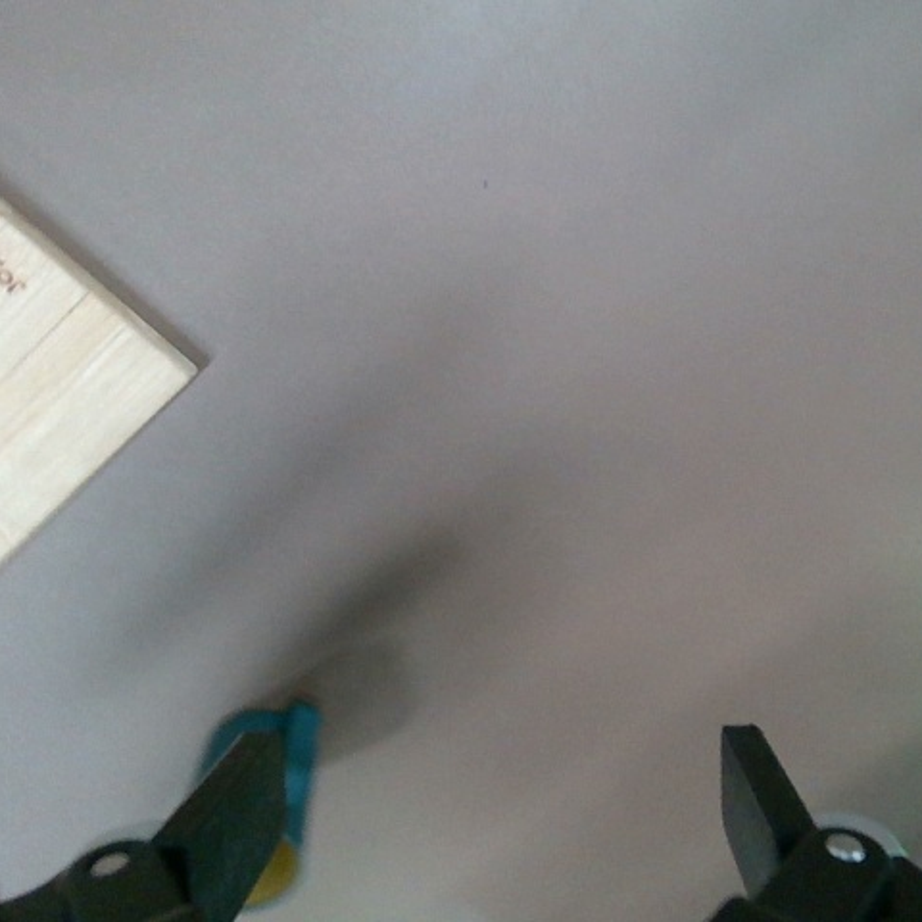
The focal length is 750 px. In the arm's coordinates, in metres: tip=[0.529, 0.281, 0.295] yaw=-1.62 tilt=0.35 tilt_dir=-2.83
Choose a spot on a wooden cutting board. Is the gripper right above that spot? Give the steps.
Wooden cutting board: pixel (52, 373)
Where the gripper would land: (463, 349)
Offset right in the picture: about -0.214 m
Offset up in the picture: about 0.004 m
Picture right, in the arm's axes = (cos(yaw), sin(yaw)) = (cos(-1.62), sin(-1.62)) = (-0.049, -0.999)
Picture up, in the arm's axes = (-sin(yaw), cos(yaw)) = (0.999, -0.049)
Move = offset right * picture right + offset up * picture up = -0.214 * (-0.049, -0.999) + 0.004 * (0.999, -0.049) = (0.014, 0.214) m
Target = tip + move = (0.529, 0.281) + (0.014, 0.214) = (0.543, 0.495) m
Distance to move = sqrt(0.014^2 + 0.214^2) = 0.214 m
Lined up (within 0.02 m)? 0.214 >= 0.02, so no
